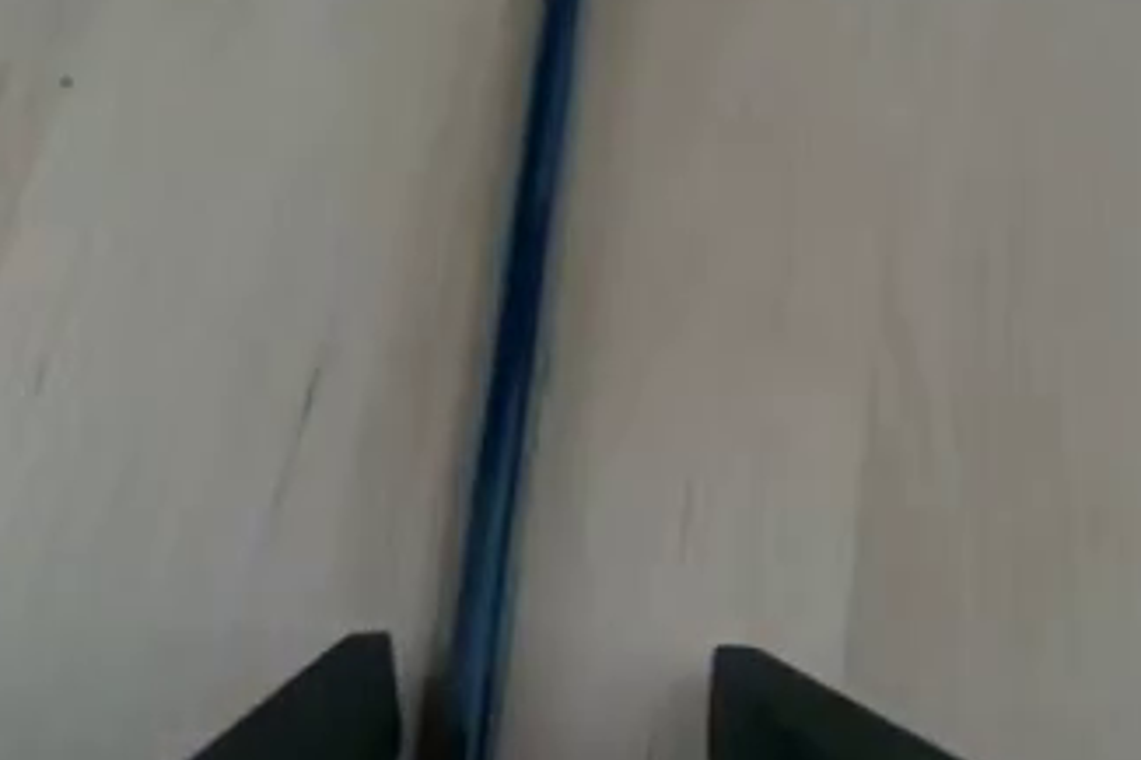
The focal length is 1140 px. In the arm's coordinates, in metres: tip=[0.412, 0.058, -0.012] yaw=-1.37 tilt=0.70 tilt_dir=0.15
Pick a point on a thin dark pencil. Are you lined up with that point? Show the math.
Thin dark pencil: pixel (505, 488)
Where the gripper would land, going straight down: (546, 713)
Error right in the picture ~ -0.004 m
Error up in the picture ~ 0.021 m
Picture right, in the arm's axes = (cos(yaw), sin(yaw)) = (cos(-1.37), sin(-1.37)) = (0.199, -0.980)
Picture up, in the arm's axes = (-sin(yaw), cos(yaw)) = (0.980, 0.199)
Move = error right * picture right + error up * picture up = -0.004 * (0.199, -0.980) + 0.021 * (0.980, 0.199) = (0.020, 0.008) m
Target = tip + move = (0.412, 0.058) + (0.020, 0.008) = (0.432, 0.066) m
Length of the move = sqrt(0.020**2 + 0.008**2) = 0.022 m
Lined up (within 0.02 m)? 0.022 >= 0.02, so no
